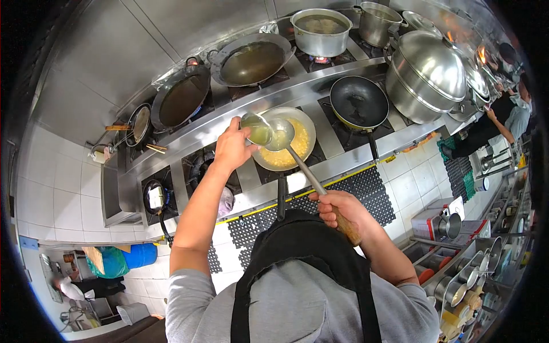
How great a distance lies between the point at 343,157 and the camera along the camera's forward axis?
0.794 meters

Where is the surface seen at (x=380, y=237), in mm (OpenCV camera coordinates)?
(249, 161, 336)

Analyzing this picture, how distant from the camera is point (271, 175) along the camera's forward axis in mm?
771

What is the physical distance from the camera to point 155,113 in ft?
2.588

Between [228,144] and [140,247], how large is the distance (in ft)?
6.312

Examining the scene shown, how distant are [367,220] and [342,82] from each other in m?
0.681

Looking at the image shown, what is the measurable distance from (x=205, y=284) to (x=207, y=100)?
832 mm

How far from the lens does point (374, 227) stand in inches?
13.58

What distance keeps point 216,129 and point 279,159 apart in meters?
0.459

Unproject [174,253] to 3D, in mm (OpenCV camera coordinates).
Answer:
(-229, 193, 318)

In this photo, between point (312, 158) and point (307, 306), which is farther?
point (312, 158)

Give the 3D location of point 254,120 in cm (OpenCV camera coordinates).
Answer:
(-6.9, -16.6, 58.4)

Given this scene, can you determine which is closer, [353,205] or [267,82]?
[353,205]

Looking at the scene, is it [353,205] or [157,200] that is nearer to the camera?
[353,205]

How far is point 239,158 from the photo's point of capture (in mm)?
460

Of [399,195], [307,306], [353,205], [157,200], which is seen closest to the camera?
[307,306]

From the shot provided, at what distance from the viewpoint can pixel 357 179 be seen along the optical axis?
1480 mm

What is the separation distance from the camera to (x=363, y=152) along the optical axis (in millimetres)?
768

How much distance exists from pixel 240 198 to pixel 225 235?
97.4cm

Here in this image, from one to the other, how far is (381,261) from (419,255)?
4.731ft

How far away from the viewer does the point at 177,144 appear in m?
0.900

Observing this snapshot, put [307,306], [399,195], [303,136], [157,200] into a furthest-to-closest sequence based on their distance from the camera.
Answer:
1. [399,195]
2. [157,200]
3. [303,136]
4. [307,306]

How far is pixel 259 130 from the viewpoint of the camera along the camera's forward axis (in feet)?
1.971
